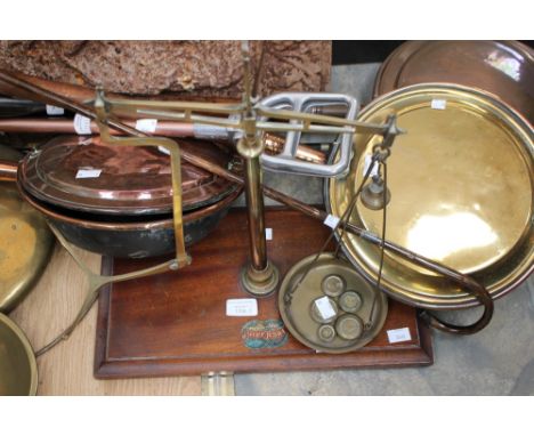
Estimate how far from the lens the white label tag at column 242, row 307 is. Measure in mm. 965 millimetres from the camera.
Please tell me the depth of the copper pan lid at column 119, row 177 as seen from the camera. Measure in mm. It's about 864 millimetres away.
How far off is the brass rod at column 256, row 214 from whoever took this picture? Measure in mm. 844 millimetres or so.
Give me the range from the camera to the brass foot. Measure in mm. About 964 millimetres.
I'd like the distance from the camera to the brass dish at column 337, row 320. Measure in mm. Roughly 951 millimetres from the viewpoint.
What's the camera's distance to the point at column 436, row 229? Measure in mm. It's 933 millimetres away.
How far apart are the brass dish at column 337, row 320 and the brass rod at column 256, row 214 in real space, point to point? Measure in mm. Best guess: 197 millimetres.
How far off is the point at column 285, row 47 from whoever took this picture? Measure in mm. I'd estimate 981 millimetres.
